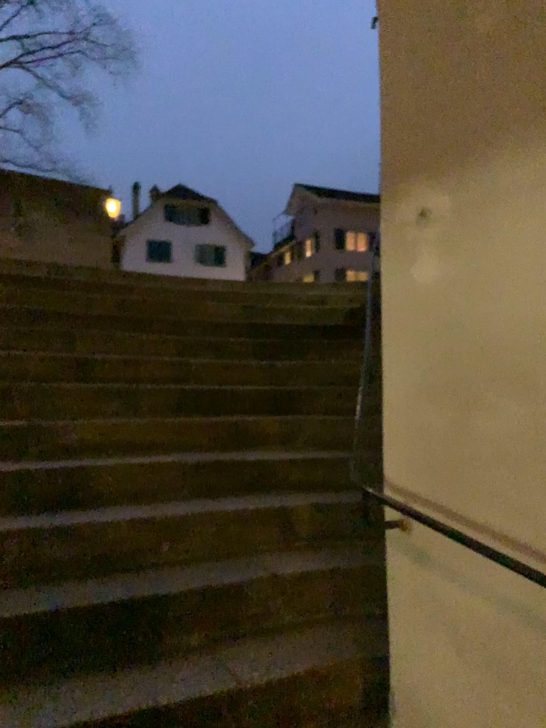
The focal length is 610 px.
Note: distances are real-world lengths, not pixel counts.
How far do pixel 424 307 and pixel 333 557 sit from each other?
1.18m

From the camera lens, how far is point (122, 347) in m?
3.98

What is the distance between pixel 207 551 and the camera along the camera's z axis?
7.64 feet

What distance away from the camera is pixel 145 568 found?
7.23 feet

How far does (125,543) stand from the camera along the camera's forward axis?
88.5 inches

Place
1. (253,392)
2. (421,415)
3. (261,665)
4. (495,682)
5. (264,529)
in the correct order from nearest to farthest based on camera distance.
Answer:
1. (495,682)
2. (421,415)
3. (261,665)
4. (264,529)
5. (253,392)

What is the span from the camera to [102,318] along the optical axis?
4316 millimetres

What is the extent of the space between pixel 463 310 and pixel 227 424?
6.56 feet

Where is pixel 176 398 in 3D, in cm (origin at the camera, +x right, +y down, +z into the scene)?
(-54, 24, 347)

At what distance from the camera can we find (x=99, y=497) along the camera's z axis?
2.46 m

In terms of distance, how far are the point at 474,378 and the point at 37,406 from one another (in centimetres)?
229

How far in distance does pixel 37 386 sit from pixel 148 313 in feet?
4.96

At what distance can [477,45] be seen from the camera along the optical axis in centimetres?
146

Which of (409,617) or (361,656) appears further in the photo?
(361,656)

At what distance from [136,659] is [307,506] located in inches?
41.4

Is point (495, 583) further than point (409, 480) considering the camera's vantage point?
No

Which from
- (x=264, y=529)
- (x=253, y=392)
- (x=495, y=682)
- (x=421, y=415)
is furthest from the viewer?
(x=253, y=392)

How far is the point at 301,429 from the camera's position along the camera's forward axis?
332cm

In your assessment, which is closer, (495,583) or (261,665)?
(495,583)

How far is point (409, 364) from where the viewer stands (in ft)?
5.36

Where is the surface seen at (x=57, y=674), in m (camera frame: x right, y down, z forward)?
(-0.61, 0.91, 1.75)

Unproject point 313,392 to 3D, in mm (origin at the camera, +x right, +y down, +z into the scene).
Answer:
(252, 223, 3752)

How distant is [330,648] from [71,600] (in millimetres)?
837
